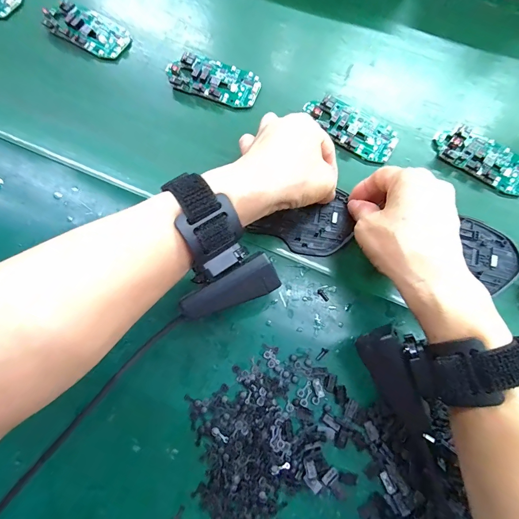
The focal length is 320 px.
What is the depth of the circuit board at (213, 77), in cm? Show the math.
Endpoints: (166, 66), (257, 95)
Physical size ≈ 9.8 cm
Size in the image = sqrt((257 - 166)^2 + (95 - 66)^2) = 96 px
Depth = focal length * physical size / size in the image = 320 * 9.8 / 96 = 32.7 cm
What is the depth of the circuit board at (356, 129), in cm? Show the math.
Endpoints: (304, 104), (392, 151)
Physical size ≈ 10.0 cm
Size in the image = sqrt((392 - 304)^2 + (151 - 104)^2) = 100 px
Depth = focal length * physical size / size in the image = 320 * 10.0 / 100 = 32.0 cm
